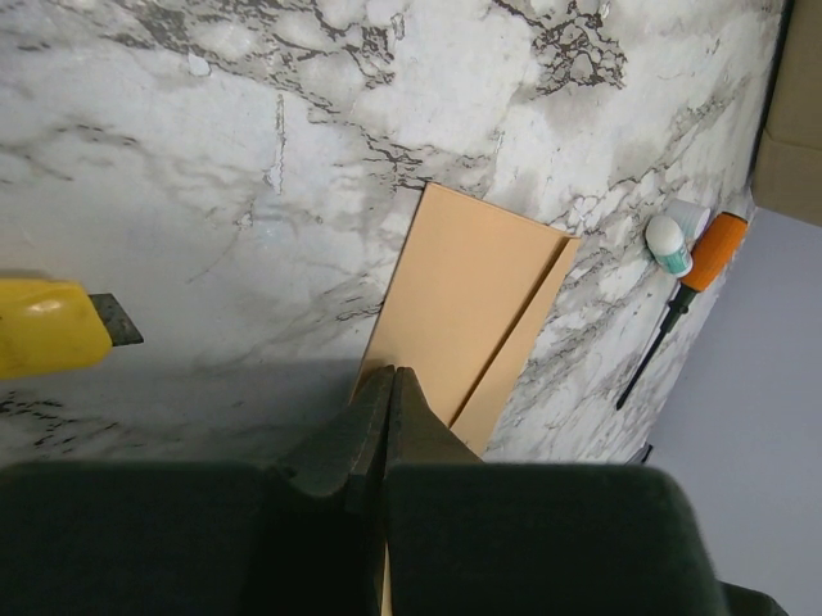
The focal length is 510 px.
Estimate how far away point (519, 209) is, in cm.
17.1
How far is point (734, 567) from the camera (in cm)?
72.0
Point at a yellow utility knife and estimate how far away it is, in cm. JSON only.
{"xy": [55, 326], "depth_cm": 7.0}
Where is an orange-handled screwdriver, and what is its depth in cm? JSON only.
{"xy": [714, 250], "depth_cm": 39.7}
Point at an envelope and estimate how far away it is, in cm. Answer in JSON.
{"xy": [480, 270], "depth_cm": 16.7}
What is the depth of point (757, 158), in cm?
43.4
